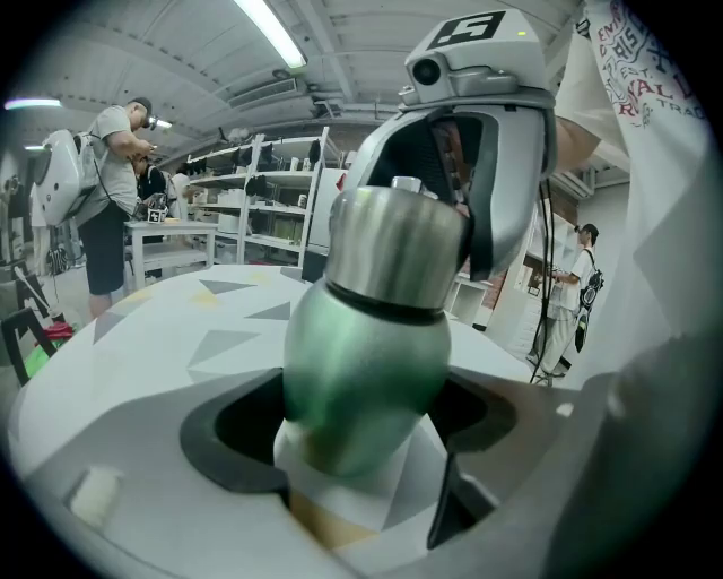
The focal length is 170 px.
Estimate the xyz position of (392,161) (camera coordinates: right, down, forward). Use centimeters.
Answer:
(2.3, -8.0, 9.3)

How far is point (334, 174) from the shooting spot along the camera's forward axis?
1589 millimetres

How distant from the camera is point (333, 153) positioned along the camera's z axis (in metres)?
1.82

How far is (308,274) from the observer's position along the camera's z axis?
14.54 inches

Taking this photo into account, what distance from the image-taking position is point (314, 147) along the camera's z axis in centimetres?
150.0

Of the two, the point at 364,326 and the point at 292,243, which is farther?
the point at 292,243

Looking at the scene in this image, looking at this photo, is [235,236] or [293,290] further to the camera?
[235,236]

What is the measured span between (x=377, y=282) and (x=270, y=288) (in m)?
0.28

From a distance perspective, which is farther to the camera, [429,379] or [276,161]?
[276,161]

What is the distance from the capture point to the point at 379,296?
0.06m

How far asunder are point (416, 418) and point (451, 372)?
0.03 meters

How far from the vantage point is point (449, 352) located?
72 millimetres

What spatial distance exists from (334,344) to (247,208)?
250.6 cm

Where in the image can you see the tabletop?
(171, 329)

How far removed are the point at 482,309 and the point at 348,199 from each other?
2.87 m

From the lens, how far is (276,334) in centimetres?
17.3

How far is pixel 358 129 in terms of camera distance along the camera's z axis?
194.2cm

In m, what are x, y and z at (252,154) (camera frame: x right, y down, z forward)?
(-1.341, -1.699, 1.657)
